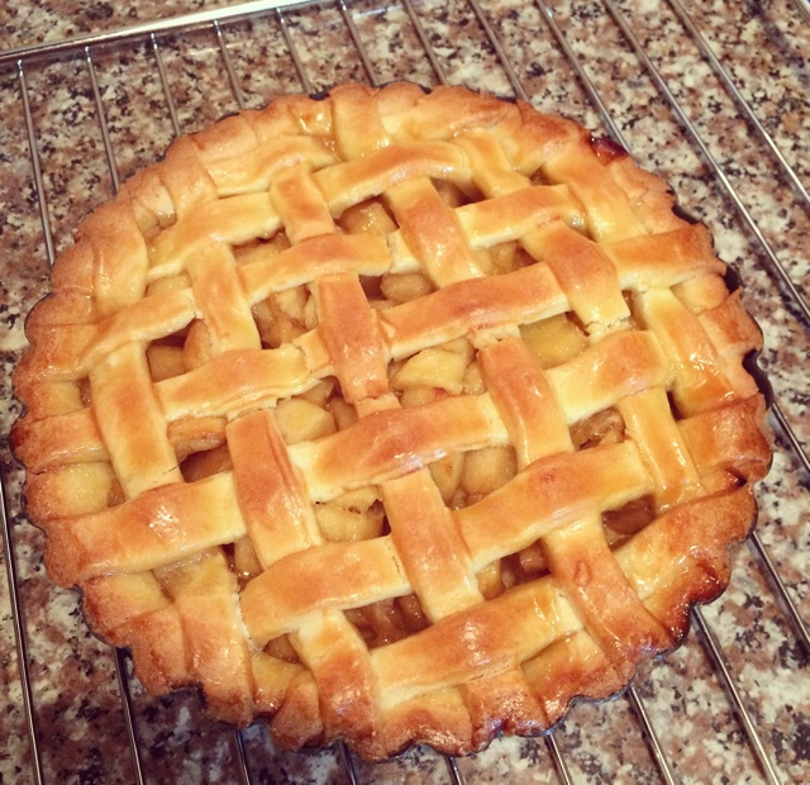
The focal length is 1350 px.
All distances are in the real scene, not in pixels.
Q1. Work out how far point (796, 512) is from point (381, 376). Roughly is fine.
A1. approx. 18cm

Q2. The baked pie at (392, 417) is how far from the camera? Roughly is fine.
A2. approx. 42cm

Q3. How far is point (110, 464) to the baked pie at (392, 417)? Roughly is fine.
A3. approx. 10cm

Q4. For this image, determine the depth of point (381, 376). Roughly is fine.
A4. approx. 43cm

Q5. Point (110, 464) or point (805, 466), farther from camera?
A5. point (805, 466)

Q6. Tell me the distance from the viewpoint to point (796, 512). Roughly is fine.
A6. approx. 51cm

